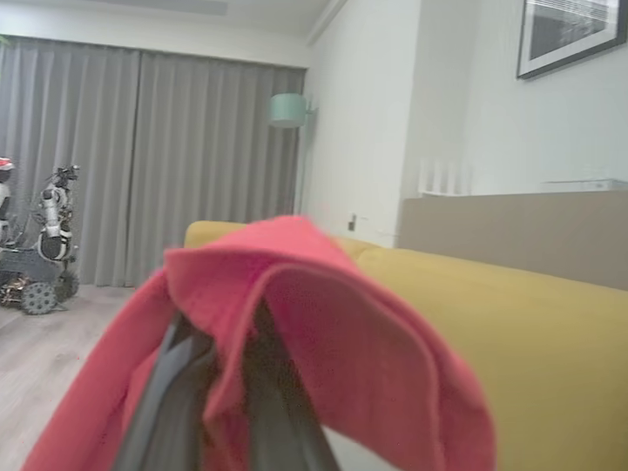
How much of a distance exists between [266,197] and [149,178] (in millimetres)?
1037

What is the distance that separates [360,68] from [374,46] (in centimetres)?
18.4

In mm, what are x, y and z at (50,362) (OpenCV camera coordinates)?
(-1164, 572, 1689)

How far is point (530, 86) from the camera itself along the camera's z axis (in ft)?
5.816

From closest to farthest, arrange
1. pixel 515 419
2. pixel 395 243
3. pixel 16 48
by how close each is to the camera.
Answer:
1. pixel 515 419
2. pixel 395 243
3. pixel 16 48

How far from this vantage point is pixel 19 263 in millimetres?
2462

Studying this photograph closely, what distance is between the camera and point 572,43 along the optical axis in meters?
1.571

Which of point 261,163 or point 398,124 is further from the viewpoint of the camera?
point 261,163

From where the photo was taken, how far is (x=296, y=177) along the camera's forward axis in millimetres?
3786

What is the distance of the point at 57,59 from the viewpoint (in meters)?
3.224

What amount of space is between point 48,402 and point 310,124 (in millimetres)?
2827

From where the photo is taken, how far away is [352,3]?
289.0 cm

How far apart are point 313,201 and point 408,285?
201.5cm

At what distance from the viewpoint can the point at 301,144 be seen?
3.768 metres

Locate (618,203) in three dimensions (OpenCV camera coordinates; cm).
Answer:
(67.1, -7.1, 109.7)

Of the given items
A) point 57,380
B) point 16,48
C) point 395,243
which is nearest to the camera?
point 57,380

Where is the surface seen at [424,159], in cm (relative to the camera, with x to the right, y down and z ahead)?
(47.7, -33.6, 205.1)

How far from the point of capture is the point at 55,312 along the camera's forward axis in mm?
2428

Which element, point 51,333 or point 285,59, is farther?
point 285,59

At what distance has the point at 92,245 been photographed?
3.341 metres

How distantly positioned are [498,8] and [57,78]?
316.2 cm

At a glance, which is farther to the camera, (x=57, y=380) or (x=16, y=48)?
(x=16, y=48)

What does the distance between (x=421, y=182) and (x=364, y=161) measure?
1.719 ft
